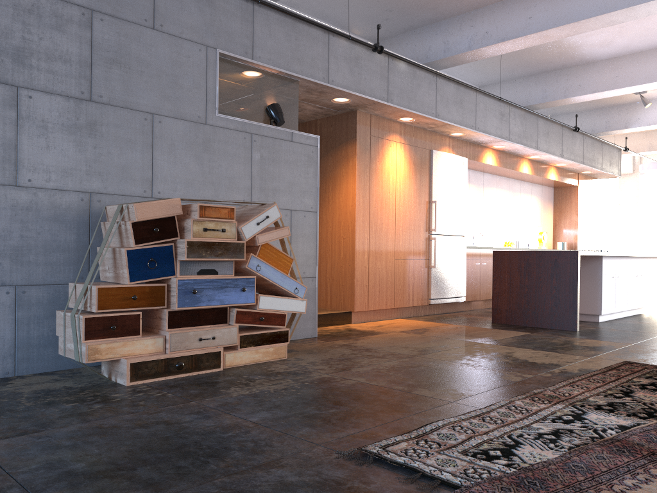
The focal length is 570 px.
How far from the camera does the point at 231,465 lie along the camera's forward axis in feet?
7.74

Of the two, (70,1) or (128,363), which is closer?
(128,363)

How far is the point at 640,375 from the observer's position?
4160 millimetres

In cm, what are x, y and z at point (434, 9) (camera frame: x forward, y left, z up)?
(713, -103, 312)

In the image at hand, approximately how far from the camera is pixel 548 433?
2780 millimetres

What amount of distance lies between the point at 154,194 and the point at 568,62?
710 cm

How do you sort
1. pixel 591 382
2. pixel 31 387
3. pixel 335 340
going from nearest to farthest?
pixel 31 387
pixel 591 382
pixel 335 340

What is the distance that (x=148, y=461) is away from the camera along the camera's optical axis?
2384mm

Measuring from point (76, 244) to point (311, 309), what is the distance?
2.48 metres

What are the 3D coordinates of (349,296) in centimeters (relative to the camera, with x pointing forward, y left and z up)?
(726, 3, -48)

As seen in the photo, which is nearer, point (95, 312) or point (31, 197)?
point (95, 312)

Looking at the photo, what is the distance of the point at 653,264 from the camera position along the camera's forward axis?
9.31 m

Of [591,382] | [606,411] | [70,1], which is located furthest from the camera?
[70,1]

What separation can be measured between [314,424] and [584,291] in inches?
235

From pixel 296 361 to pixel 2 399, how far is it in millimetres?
2084

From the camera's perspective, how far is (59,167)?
13.7ft

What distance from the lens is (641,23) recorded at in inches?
294

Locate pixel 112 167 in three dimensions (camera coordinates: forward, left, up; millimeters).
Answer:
(4462, 1886, 720)

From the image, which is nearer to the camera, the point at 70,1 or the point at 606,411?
the point at 606,411

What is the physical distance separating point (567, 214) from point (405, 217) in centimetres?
602

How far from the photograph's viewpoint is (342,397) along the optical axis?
3512mm

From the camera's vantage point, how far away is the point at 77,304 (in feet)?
12.4

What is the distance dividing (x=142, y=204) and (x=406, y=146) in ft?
15.6
